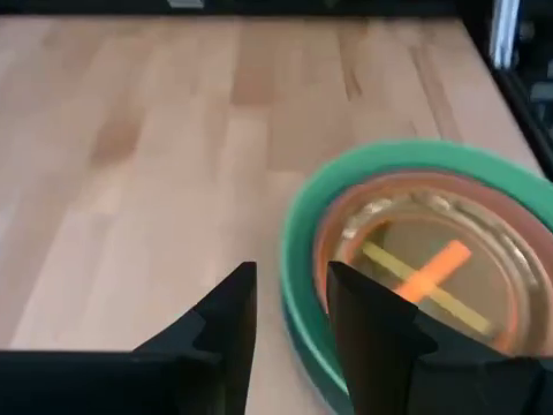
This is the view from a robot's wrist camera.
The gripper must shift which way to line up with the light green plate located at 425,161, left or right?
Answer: Right
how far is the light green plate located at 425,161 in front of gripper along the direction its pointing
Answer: Roughly 230 millimeters
